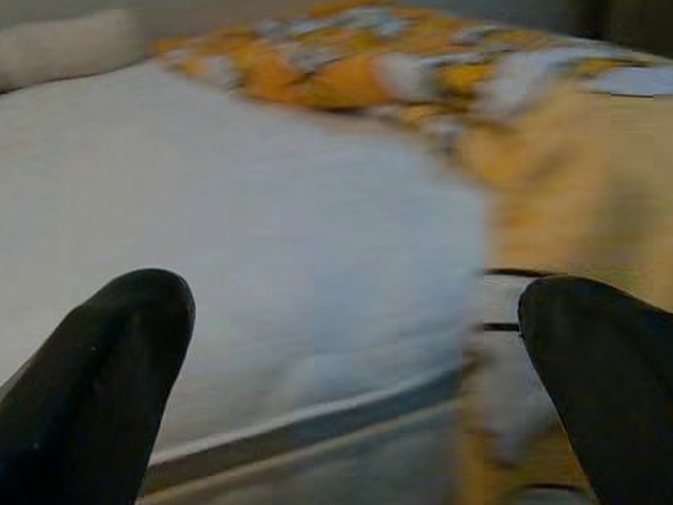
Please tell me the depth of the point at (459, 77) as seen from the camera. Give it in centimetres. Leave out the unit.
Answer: 56.2
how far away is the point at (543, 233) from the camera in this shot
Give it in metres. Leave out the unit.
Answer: 0.393
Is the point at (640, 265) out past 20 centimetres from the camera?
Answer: Yes.
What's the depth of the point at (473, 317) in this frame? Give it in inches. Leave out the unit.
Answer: 15.3
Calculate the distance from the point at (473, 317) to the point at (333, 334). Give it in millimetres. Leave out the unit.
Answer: 100
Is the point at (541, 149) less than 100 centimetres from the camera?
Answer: Yes.
